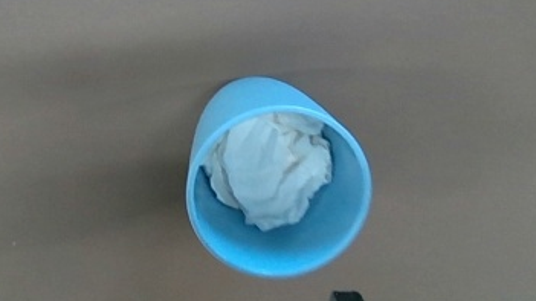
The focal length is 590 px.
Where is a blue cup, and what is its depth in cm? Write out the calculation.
Position in the image: (297, 249)
Edges: (217, 255), (326, 110)
Span in pixels = √((326 - 217)² + (255 - 110)²) = 181 px
Real span ≈ 8.2 cm
Depth = focal length × real span / span in pixels = 590 × 8.2 / 181 = 26.7 cm
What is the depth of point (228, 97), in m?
0.306
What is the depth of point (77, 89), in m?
0.343
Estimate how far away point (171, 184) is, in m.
0.358
